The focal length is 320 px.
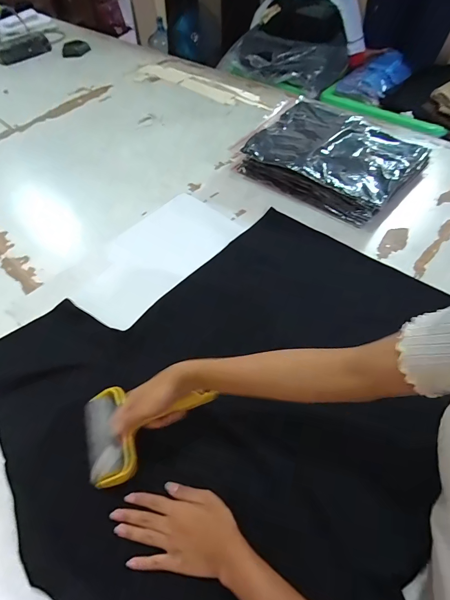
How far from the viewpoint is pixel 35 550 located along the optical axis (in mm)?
372

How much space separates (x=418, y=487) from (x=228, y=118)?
1.056m

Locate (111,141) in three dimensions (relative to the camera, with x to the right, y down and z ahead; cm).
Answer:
(-32.7, -45.7, 93.4)

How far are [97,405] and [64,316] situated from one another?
196 millimetres

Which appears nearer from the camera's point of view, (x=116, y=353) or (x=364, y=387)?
(x=364, y=387)

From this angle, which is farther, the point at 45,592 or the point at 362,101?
the point at 362,101

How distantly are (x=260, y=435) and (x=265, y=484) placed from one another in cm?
6.0

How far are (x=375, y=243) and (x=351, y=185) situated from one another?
0.131 m

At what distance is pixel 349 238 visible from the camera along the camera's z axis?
0.679 m

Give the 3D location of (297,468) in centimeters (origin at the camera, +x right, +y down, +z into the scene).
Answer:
(9.5, 22.1, 42.3)

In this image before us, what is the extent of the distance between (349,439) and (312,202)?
0.500 meters

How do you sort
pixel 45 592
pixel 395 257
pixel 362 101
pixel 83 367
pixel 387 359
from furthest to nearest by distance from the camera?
pixel 362 101 > pixel 395 257 > pixel 83 367 > pixel 45 592 > pixel 387 359

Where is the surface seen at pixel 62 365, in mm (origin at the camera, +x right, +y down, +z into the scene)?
(-266, 107, 528)

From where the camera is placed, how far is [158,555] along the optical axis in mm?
369

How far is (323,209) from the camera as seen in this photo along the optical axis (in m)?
0.709

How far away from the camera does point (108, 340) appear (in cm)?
54.5

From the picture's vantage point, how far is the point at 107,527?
38.8 cm

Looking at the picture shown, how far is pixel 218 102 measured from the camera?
1050 millimetres

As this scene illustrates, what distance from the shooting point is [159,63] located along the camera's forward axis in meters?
1.293

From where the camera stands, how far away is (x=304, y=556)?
0.373 meters

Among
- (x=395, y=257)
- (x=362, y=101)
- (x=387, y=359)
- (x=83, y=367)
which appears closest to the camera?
(x=387, y=359)

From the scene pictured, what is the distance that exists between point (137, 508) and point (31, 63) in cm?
171.9

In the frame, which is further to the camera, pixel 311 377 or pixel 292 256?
pixel 292 256
